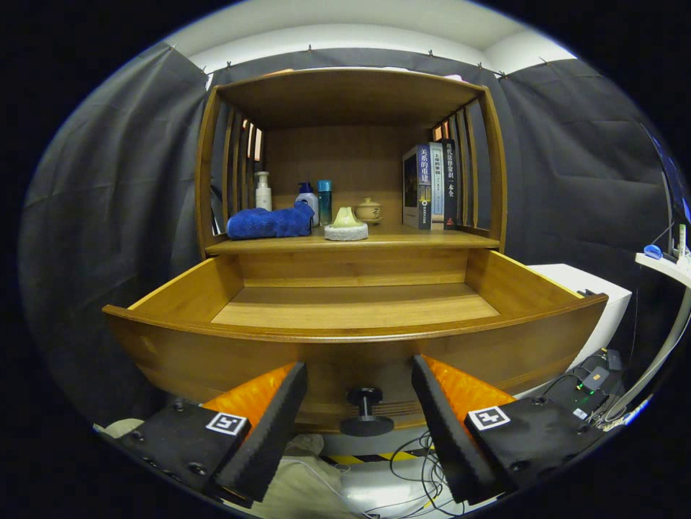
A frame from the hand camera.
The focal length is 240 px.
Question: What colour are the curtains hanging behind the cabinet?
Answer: The curtains behind the cabinet are black.

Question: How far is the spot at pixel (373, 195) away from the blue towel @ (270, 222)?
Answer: approx. 38.5 cm

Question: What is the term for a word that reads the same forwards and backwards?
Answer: A palindrome

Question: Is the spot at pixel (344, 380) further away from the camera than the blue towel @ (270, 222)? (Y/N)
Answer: N

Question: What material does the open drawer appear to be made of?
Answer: The open drawer appears to be made of wood.

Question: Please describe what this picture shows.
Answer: The picture shows a fisheye view of a gripper with two jaws in front of a cabinet with an empty open drawer, above which a shelf holds a folded cloth, bottles, a small lidded pot and several upright books.

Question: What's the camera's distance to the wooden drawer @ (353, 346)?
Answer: approx. 13.5 cm

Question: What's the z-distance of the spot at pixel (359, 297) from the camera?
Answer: approx. 43.9 cm

